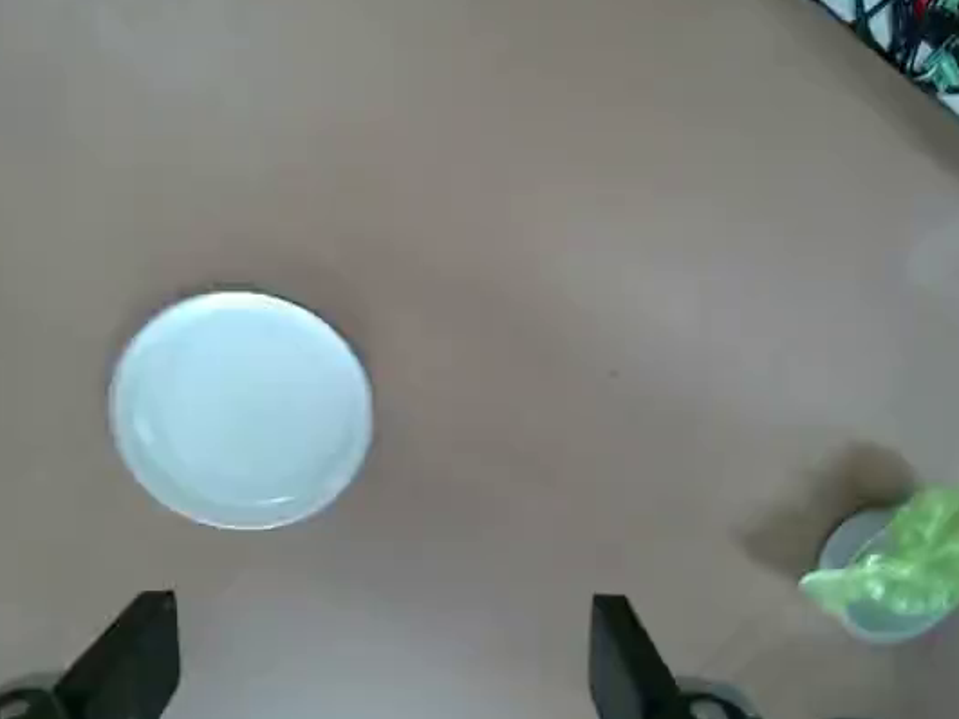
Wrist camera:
From fingertips to the plate at pixel <239, 398>, what's the distance? Measure in millimeters. Just the number. -> 394
